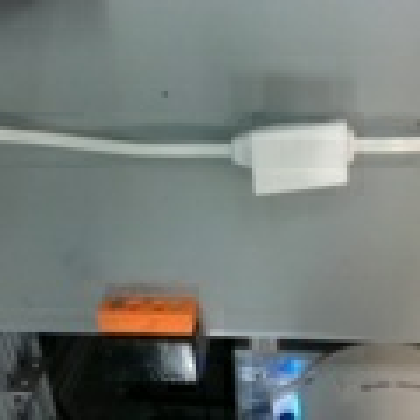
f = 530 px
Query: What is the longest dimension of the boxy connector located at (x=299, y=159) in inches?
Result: Approximately 2 in.
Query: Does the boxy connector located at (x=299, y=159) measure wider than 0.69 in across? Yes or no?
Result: Yes.
